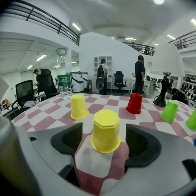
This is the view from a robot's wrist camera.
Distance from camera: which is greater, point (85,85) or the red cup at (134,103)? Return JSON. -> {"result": "point (85,85)"}
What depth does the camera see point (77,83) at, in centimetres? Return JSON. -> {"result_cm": 228.7}
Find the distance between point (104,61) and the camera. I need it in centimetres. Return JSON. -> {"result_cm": 192.3}
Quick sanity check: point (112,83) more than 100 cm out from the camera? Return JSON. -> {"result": true}
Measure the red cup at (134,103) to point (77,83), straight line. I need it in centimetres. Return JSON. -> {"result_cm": 239.1}
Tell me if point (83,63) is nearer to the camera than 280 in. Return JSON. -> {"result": true}
